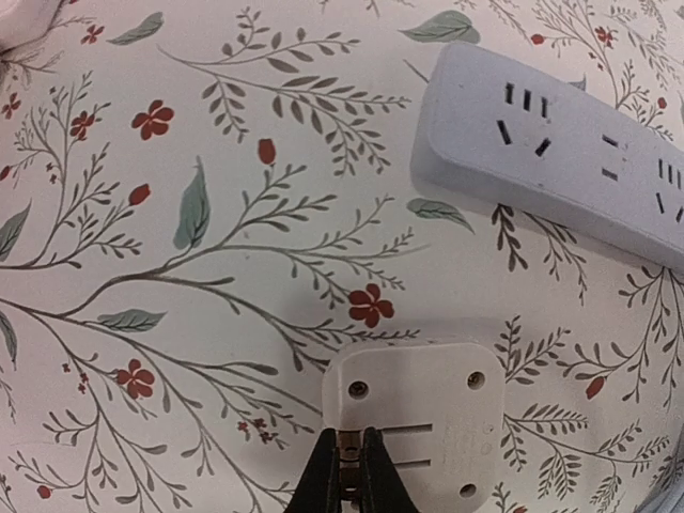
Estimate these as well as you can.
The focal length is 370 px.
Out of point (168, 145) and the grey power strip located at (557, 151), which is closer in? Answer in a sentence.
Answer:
The grey power strip located at (557, 151) is closer to the camera.
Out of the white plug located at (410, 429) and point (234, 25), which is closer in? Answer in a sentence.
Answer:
The white plug located at (410, 429) is closer to the camera.
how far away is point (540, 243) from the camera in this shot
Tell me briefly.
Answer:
Roughly 12.2 cm from the viewpoint.
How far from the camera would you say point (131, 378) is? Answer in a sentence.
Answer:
I'd estimate 11.1 cm.
